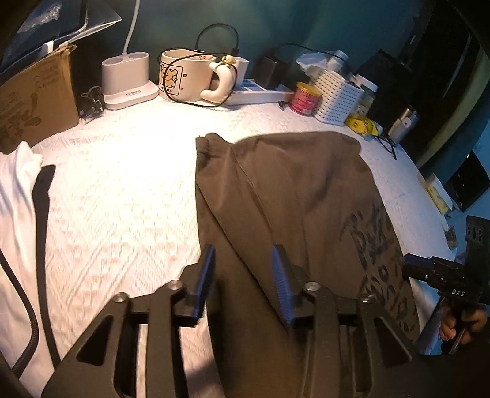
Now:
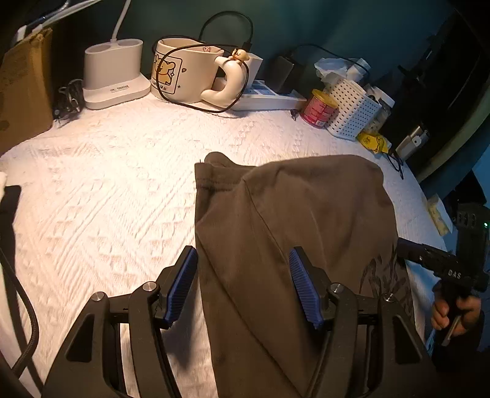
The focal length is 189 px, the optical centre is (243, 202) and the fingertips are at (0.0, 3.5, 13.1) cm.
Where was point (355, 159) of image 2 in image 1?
[332, 134]
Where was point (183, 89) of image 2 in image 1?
[186, 90]
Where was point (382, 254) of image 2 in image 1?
[362, 211]
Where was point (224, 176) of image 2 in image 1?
[217, 147]
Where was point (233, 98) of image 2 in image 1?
[225, 95]
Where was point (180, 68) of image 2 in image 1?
[182, 74]
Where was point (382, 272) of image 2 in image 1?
[364, 227]
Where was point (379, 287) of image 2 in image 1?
[363, 241]
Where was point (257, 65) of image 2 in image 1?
[244, 66]
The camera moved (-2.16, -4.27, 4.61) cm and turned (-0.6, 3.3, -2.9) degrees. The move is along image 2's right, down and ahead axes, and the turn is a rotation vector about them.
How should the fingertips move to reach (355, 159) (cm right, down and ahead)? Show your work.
Match in image 1: (332, 134)
Lens distortion: too large to triangulate
Estimated depth ≈ 20.1 cm
Right of the camera ≈ 14.0 cm
Down from the camera ≈ -5.3 cm
From the fingertips = (right, down, depth) - fingertips = (14.0, -5.3, 20.1) - (0.0, 3.5, 13.1) = (14.0, -8.8, 7.0) cm
Would closing now pinch that exact spot? no
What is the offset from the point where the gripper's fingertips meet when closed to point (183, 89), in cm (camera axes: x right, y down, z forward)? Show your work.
Match in image 1: (186, 90)
Lens distortion: too large to triangulate
Estimated depth ≈ 20.7 cm
Right of the camera ≈ -7.8 cm
Down from the camera ≈ -15.0 cm
From the fingertips = (right, down, depth) - fingertips = (-7.8, -15.0, 20.7) - (0.0, 3.5, 13.1) = (-7.8, -18.5, 7.6) cm
Would closing now pinch that exact spot? no
